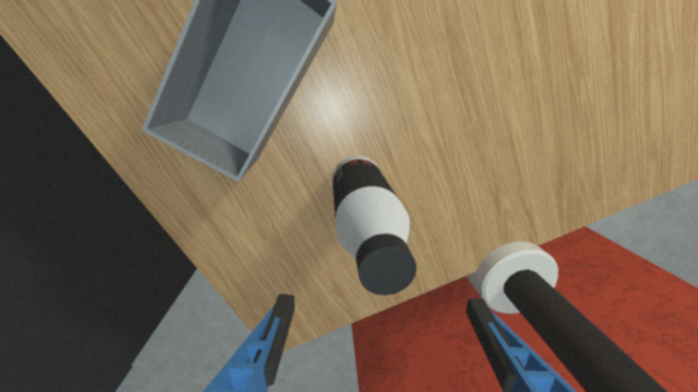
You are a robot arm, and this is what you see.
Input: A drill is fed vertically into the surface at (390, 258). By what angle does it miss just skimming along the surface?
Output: 90°
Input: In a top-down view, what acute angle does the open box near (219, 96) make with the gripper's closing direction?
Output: 57°
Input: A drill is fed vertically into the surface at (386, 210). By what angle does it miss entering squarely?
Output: 69°
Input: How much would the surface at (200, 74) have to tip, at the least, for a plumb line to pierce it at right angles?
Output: 90°
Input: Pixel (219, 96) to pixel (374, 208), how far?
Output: 172 mm
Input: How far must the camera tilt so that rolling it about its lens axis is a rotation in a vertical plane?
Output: 68°
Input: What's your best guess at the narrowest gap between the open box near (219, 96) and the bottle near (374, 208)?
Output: 66 mm
